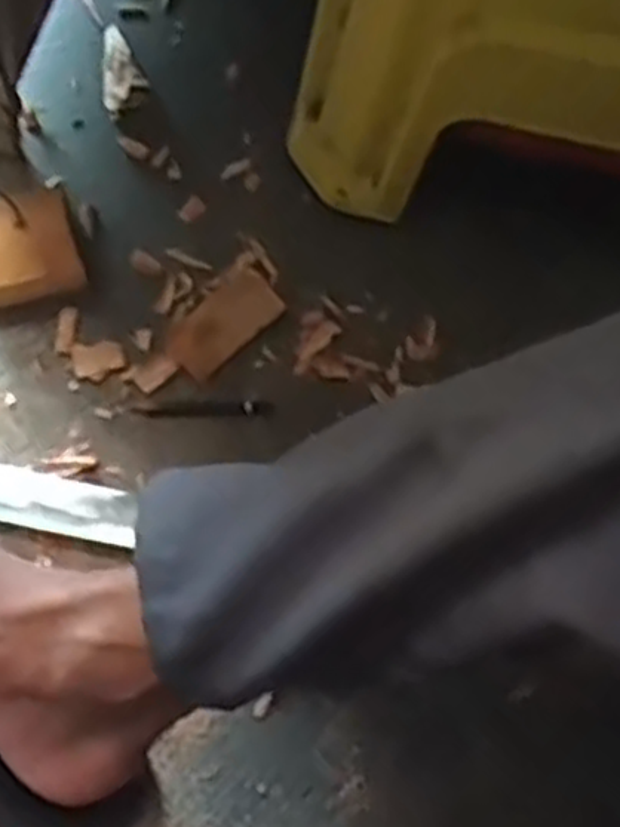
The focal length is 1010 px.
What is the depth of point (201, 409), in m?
0.596
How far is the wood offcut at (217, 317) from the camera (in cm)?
61.4
